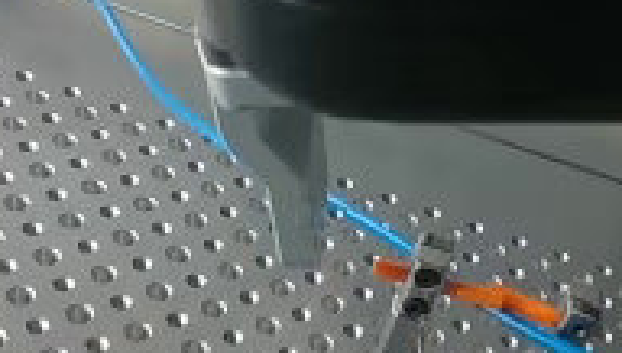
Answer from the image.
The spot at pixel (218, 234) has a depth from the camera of 38.2 cm.
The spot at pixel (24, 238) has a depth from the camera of 36.1 cm.
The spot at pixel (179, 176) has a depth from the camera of 40.2 cm.
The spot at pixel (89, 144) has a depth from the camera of 40.4 cm.
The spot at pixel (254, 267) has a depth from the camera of 37.4 cm.
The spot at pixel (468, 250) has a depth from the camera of 40.6 cm.
